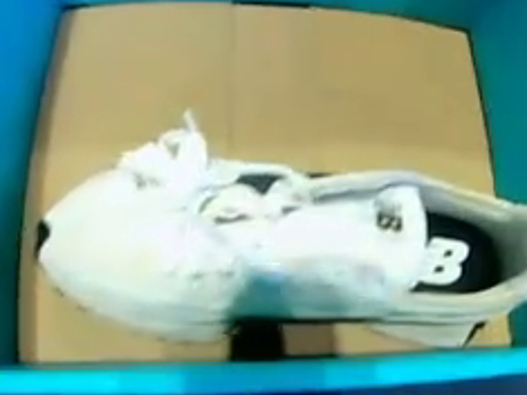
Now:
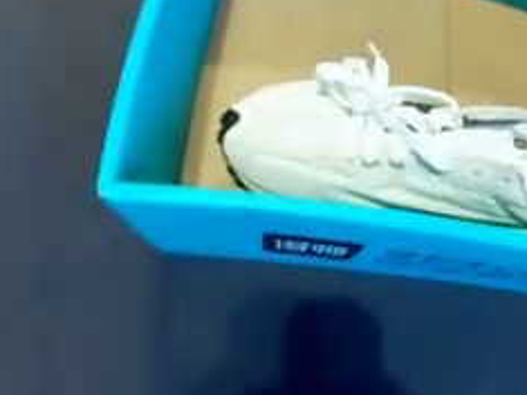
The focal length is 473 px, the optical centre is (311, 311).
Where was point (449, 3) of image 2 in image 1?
[318, 25]
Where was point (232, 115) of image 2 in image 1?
[43, 228]
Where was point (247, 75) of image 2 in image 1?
[78, 160]
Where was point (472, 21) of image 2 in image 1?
[345, 43]
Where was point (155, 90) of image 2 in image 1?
out of view
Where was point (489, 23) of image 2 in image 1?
[367, 42]
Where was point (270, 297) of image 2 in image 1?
out of view
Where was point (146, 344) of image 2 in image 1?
out of view
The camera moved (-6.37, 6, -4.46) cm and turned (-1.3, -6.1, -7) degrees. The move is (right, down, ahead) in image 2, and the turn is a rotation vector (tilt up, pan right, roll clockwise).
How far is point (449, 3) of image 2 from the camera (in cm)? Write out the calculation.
In image 1: (318, 25)
Lens distortion: too large to triangulate
Depth by eye ≈ 36.9 cm
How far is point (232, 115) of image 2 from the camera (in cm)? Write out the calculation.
In image 1: (43, 228)
Lens distortion: too large to triangulate
Depth by eye ≈ 28.6 cm
